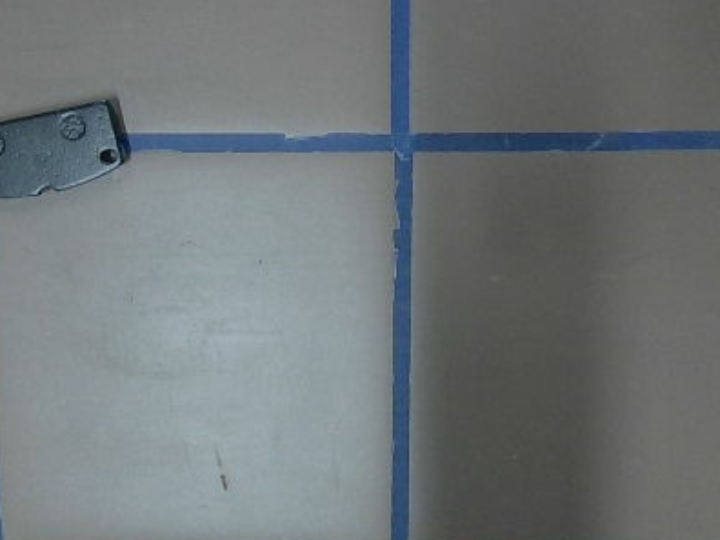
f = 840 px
- How much is the distance from the spot at pixel (299,411) to the spot at pixel (657,295)?
[A] 21 cm
[B] 5 cm
[C] 11 cm
- A
- If I'm looking through this camera, how far away is the spot at pixel (275,306)?
[A] 83 cm
[B] 47 cm
- B
- distance camera the spot at pixel (66,217)
[A] 258 cm
[B] 146 cm
[C] 47 cm
[D] 83 cm
- C
- The spot at pixel (657,295): more than 70 cm from the lens or not?
[A] No
[B] Yes
- A
- How far are the spot at pixel (162,419) and the spot at pixel (66,217) from each other?
[A] 104 cm
[B] 52 cm
[C] 13 cm
[D] 26 cm
- C
- In this picture, how far from the camera is the spot at pixel (582,388)?
[A] 47 cm
[B] 77 cm
- A
- Compute the norm of the vector from the spot at pixel (275,306) to the spot at pixel (582,388).
[A] 37 cm
[B] 18 cm
- B
